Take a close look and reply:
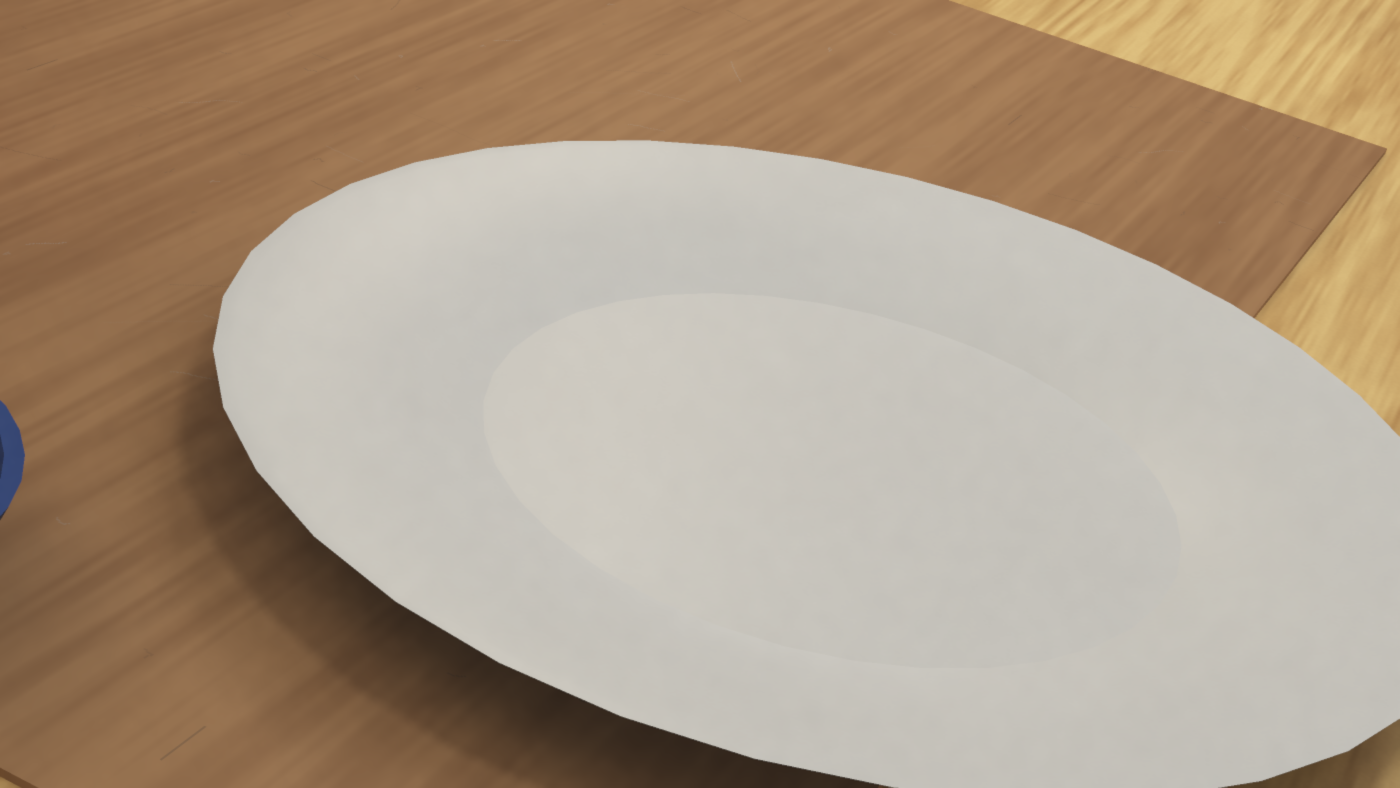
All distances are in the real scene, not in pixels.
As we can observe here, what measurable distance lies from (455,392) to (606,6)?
24.1cm

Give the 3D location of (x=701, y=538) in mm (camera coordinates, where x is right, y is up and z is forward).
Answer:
(0, -25, 410)

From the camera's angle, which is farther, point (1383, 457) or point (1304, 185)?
point (1304, 185)

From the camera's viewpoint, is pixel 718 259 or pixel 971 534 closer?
pixel 971 534

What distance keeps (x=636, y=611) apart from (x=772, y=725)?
0.132 ft

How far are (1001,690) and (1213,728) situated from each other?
0.109 feet

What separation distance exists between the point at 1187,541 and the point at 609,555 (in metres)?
0.112

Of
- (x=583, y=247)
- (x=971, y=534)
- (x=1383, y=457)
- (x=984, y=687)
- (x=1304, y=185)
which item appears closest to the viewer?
(x=984, y=687)

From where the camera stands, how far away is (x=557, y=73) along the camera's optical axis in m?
0.599

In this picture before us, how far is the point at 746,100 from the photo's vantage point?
1.994ft

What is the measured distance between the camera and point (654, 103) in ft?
1.949

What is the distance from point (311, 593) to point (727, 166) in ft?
0.594

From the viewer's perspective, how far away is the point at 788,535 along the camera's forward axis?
416 mm

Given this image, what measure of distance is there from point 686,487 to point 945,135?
0.216m

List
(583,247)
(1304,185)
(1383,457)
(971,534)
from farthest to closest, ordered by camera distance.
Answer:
(1304,185) > (583,247) > (1383,457) > (971,534)

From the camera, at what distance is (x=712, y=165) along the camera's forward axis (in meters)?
0.526

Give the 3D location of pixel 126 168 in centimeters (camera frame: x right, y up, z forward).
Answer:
(-12.1, 4.7, 50.4)

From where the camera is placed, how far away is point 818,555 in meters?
0.412

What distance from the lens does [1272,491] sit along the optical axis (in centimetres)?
45.1

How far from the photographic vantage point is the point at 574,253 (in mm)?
489

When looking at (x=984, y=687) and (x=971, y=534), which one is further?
(x=971, y=534)

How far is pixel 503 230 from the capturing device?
485mm

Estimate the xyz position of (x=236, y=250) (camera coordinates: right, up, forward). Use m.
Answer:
(-0.093, 0.029, 0.481)
